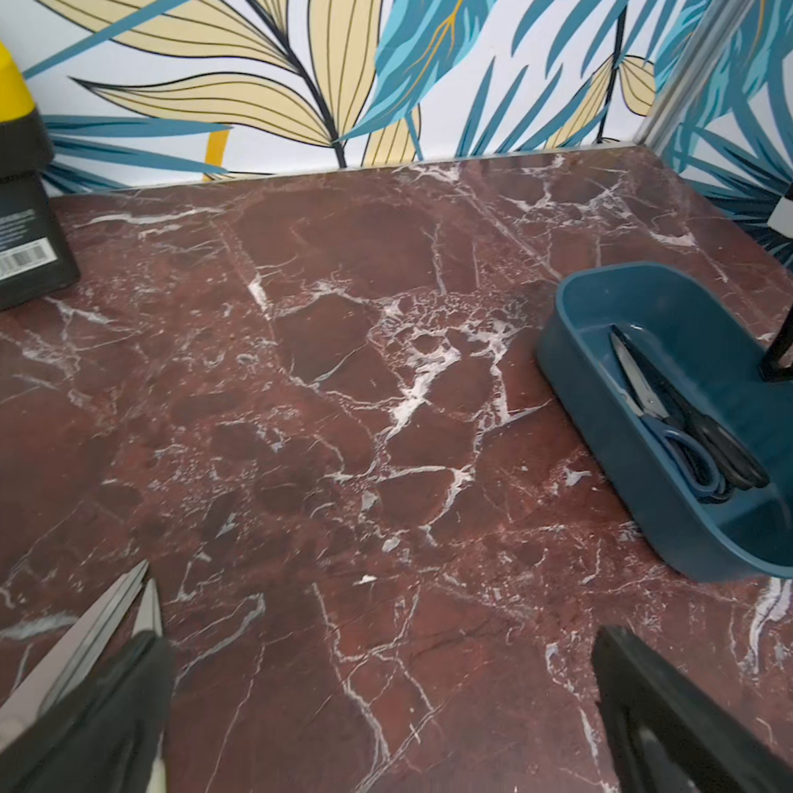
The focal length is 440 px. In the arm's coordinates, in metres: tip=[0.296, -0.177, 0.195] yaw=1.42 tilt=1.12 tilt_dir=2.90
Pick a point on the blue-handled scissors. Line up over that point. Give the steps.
Blue-handled scissors: pixel (688, 453)
Where the gripper would land: (317, 706)
Error right in the picture ≈ 0.275 m
Error up in the picture ≈ 0.157 m
Picture right, in the arm's axes = (cos(yaw), sin(yaw)) = (cos(1.42), sin(1.42)) = (0.150, 0.989)
Picture up, in the arm's axes = (-sin(yaw), cos(yaw)) = (-0.989, 0.150)
Move = error right * picture right + error up * picture up = 0.275 * (0.150, 0.989) + 0.157 * (-0.989, 0.150) = (-0.114, 0.296) m
New position = tip + move = (0.296, -0.177) + (-0.114, 0.296) = (0.182, 0.119) m
Length of the move = sqrt((-0.114)^2 + 0.296^2) = 0.317 m
Lined up to begin with (within 0.02 m)? 0.317 >= 0.02, so no
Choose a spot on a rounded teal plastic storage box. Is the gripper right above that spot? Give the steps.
Rounded teal plastic storage box: pixel (785, 530)
Where the gripper would land: (317, 706)
Error right in the picture ≈ 0.350 m
Error up in the picture ≈ 0.110 m
Picture right, in the arm's axes = (cos(yaw), sin(yaw)) = (cos(1.42), sin(1.42)) = (0.150, 0.989)
Picture up, in the arm's axes = (-sin(yaw), cos(yaw)) = (-0.989, 0.150)
Move = error right * picture right + error up * picture up = 0.350 * (0.150, 0.989) + 0.110 * (-0.989, 0.150) = (-0.056, 0.363) m
New position = tip + move = (0.296, -0.177) + (-0.056, 0.363) = (0.240, 0.186) m
Length of the move = sqrt((-0.056)^2 + 0.363^2) = 0.367 m
Lined up (within 0.02 m)? 0.367 >= 0.02, so no
